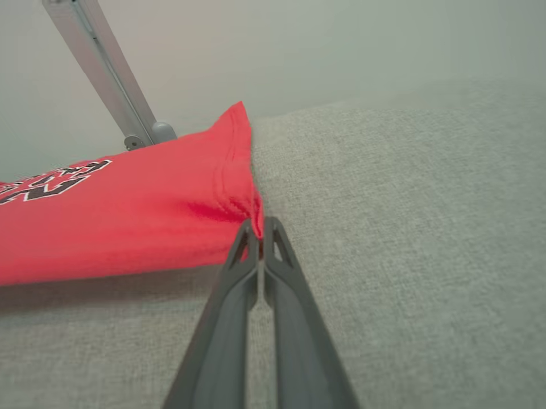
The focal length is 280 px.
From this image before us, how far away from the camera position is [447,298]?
130 mm

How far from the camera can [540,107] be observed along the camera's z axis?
231mm

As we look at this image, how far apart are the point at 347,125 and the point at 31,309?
25.2cm

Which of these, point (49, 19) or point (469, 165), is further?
point (49, 19)

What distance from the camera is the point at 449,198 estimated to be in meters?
0.17

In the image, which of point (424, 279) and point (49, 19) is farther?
point (49, 19)

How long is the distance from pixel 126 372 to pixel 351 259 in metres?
0.12

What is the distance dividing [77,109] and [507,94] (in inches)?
24.15

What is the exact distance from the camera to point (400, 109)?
24.6 cm

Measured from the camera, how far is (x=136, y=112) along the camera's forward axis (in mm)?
517

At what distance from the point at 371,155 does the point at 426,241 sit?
0.08 m

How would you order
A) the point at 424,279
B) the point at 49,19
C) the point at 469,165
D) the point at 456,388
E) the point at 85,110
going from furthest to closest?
the point at 85,110
the point at 49,19
the point at 469,165
the point at 424,279
the point at 456,388

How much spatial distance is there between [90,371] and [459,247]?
0.613ft

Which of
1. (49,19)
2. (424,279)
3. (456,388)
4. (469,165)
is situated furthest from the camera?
(49,19)

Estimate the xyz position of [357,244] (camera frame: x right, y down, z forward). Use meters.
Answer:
(0.045, 0.022, 0.153)

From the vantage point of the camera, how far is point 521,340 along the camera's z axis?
0.12 metres

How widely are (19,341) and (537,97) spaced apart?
1.338 feet

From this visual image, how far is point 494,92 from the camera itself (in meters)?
0.25

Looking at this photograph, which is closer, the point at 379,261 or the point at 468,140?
the point at 379,261

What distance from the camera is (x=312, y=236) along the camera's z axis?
0.16m

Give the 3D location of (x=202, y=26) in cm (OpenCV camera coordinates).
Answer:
(-11.4, -28.8, 43.7)

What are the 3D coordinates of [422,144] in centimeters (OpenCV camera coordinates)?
(10.6, -4.3, 20.7)

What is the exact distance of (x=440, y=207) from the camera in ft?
0.54
